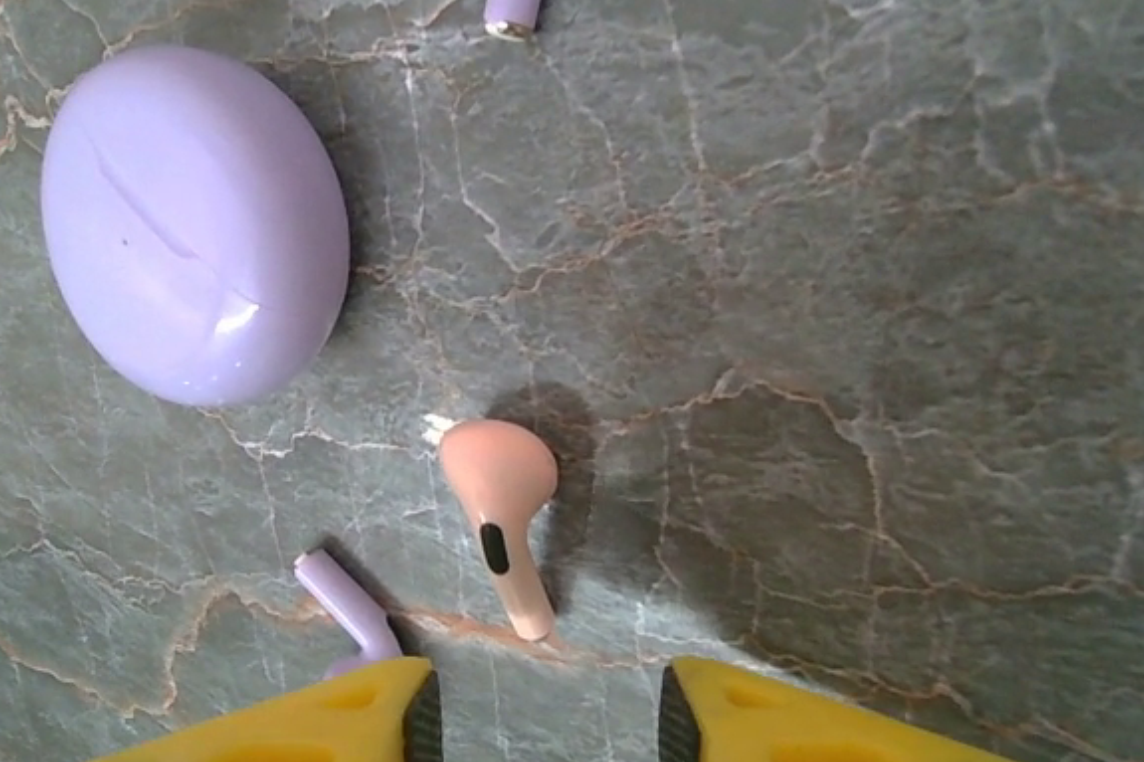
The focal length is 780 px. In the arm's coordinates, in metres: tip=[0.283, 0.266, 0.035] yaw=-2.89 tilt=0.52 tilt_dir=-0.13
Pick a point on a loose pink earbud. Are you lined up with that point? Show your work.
Loose pink earbud: at (500, 496)
Spot straight below the gripper: (611, 620)
Error right in the image: about -0.011 m
Error up in the image: about 0.021 m
Image right, in the arm's axes = (cos(yaw), sin(yaw)) = (cos(-2.89), sin(-2.89)) = (-0.969, -0.249)
Image up, in the arm's axes = (-sin(yaw), cos(yaw)) = (0.249, -0.969)
Move = error right * image right + error up * image up = -0.011 * (-0.969, -0.249) + 0.021 * (0.249, -0.969) = (0.016, -0.018) m
Target = tip + move = (0.283, 0.266) + (0.016, -0.018) = (0.299, 0.248) m
Distance to move = sqrt(0.016^2 + (-0.018)^2) = 0.024 m
Lined up (within 0.02 m)? 0.024 >= 0.02, so no
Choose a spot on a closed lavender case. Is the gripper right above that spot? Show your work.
Closed lavender case: at (195, 221)
Spot straight below the gripper: (611, 620)
Error right in the image: about -0.049 m
Error up in the image: about 0.055 m
Image right, in the arm's axes = (cos(yaw), sin(yaw)) = (cos(-2.89), sin(-2.89)) = (-0.969, -0.249)
Image up, in the arm's axes = (-sin(yaw), cos(yaw)) = (0.249, -0.969)
Move = error right * image right + error up * image up = -0.049 * (-0.969, -0.249) + 0.055 * (0.249, -0.969) = (0.061, -0.041) m
Target = tip + move = (0.283, 0.266) + (0.061, -0.041) = (0.344, 0.225) m
Distance to move = sqrt(0.061^2 + (-0.041)^2) = 0.073 m
Lined up (within 0.02 m)? 0.073 >= 0.02, so no
